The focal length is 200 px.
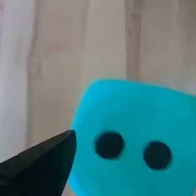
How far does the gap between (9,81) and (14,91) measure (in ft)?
0.038

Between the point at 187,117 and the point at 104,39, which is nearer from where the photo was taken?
the point at 187,117

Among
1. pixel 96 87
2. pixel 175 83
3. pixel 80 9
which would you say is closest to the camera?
pixel 96 87

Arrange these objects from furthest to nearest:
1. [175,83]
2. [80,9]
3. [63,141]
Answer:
[80,9] > [175,83] > [63,141]

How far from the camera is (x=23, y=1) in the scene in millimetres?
225

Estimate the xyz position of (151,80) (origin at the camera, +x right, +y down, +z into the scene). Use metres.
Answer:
(0.051, -0.017, 0.190)

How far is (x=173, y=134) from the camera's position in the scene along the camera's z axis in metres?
0.103

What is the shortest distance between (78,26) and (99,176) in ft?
0.500

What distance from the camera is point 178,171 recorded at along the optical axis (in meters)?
0.100

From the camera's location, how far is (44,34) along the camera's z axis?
21.8cm

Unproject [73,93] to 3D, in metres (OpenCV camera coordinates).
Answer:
(-0.023, -0.004, 0.208)

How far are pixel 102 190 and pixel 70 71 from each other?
5.10 inches

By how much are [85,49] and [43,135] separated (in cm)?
9.5

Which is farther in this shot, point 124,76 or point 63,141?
point 124,76

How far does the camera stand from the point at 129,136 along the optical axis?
0.108 meters

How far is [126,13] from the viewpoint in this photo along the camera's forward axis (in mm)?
199

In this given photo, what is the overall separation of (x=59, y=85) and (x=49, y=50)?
37 mm

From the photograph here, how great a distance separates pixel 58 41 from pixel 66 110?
0.071 metres

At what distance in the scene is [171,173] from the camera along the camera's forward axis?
0.101 metres

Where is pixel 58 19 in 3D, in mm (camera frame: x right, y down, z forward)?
(-38, -80, 215)

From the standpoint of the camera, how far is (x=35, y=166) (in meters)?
0.073

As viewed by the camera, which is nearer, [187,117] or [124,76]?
[187,117]

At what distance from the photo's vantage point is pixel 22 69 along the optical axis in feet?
0.729
